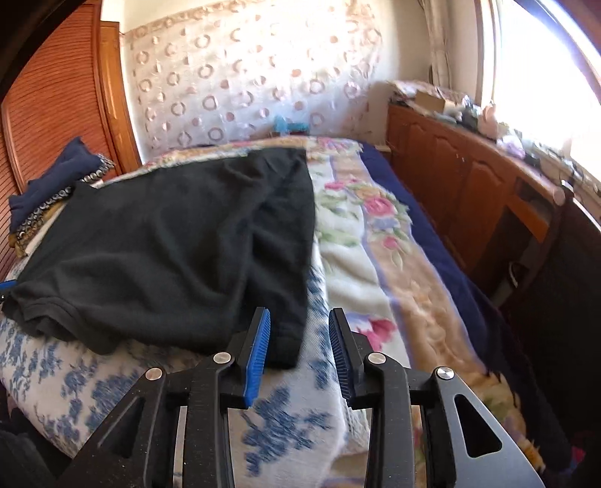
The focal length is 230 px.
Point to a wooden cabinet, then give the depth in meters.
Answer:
[470,180], 0.915 meters

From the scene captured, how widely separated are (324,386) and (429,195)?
1532mm

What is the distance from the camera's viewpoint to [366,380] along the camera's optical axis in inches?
2.76

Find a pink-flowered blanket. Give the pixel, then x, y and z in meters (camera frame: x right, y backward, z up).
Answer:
(376, 233), at (0.221, -0.654, 0.073)

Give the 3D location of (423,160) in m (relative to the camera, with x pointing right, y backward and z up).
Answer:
(0.825, -1.319, 0.652)

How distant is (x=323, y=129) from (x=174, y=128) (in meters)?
1.39

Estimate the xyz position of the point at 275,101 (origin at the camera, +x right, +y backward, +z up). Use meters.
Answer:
(-0.207, -1.674, 1.338)

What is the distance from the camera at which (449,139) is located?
100.8cm

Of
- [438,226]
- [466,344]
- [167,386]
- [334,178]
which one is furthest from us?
[438,226]

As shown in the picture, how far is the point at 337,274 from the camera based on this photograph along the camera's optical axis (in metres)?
0.54

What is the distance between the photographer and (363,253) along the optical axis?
587 mm

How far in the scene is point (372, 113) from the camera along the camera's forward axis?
1.70 m

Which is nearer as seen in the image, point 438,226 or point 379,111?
point 438,226

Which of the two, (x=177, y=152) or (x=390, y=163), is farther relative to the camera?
(x=390, y=163)

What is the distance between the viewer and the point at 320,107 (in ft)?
5.56

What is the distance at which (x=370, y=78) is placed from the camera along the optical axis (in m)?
1.48

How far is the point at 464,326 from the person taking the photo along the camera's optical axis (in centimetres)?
40.9

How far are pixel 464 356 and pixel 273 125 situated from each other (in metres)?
2.07

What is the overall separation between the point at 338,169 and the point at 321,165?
0.09 m
